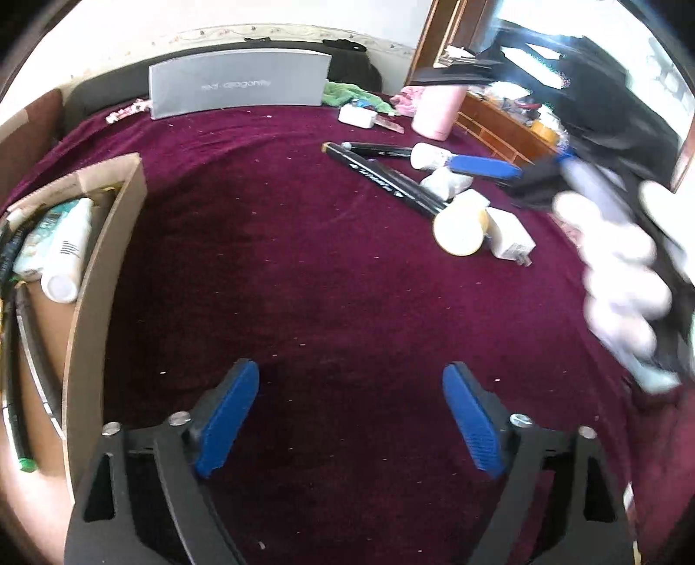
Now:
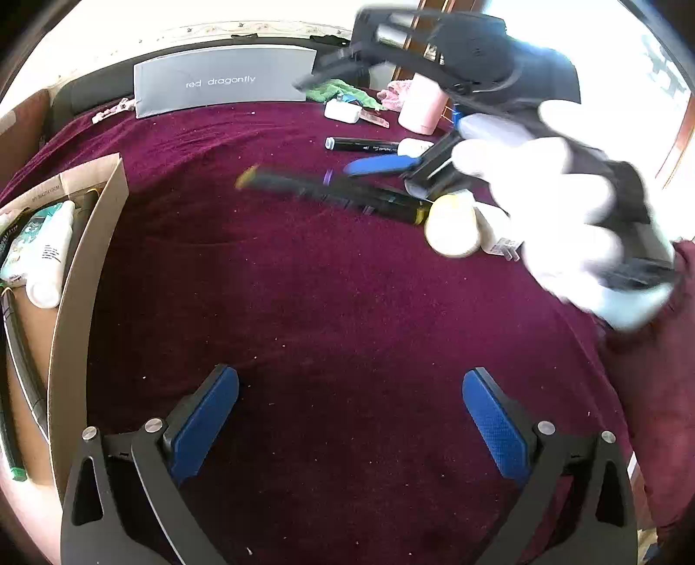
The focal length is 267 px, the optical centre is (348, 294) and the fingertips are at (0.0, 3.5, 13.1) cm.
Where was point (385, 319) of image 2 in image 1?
[401, 320]
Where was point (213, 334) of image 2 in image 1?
[232, 331]
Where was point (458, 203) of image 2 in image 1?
[467, 208]
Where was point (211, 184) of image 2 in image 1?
[229, 185]
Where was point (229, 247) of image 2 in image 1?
[248, 248]
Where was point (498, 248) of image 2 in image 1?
[510, 253]
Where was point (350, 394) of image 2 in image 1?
[368, 392]
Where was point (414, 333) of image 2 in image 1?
[429, 334]
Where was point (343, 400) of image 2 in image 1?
[361, 397]
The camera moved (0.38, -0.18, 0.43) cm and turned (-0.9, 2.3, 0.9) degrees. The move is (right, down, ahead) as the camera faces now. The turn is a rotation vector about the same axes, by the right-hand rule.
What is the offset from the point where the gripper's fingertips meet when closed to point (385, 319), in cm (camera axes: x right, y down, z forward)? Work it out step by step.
In image 1: (401, 320)
Lens distortion: small
Without the rotation = (401, 320) rotated by (0.9, -2.3, -0.9) degrees = (390, 315)
Shift in x = 390 - 385 = 5 px, too small to triangulate
Depth by eye ≈ 14.6 cm
Right of the camera = (x - centre x) · depth / focal length = (385 - 348) · 14.6 / 267 = 2.0 cm
Down from the camera = (y - centre y) · depth / focal length = (319 - 294) · 14.6 / 267 = 1.4 cm
From the fingertips = (right, down, depth) - fingertips = (2.0, 1.4, 14.6) - (0.0, 3.5, 13.1) = (2.0, -2.1, 1.5) cm
If I closed now, would that point be between the fingertips? no
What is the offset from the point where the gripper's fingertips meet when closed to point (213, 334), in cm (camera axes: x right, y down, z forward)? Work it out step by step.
In image 1: (232, 331)
Lens distortion: too large to triangulate
Depth by eye ≈ 11.6 cm
Right of the camera ≈ -6.5 cm
Down from the camera ≈ 1.9 cm
From the fingertips = (right, down, depth) - fingertips = (-6.5, 1.9, 11.6) - (0.0, 3.5, 13.1) = (-6.5, -1.6, -1.5) cm
If I closed now, would that point be between the fingertips? no
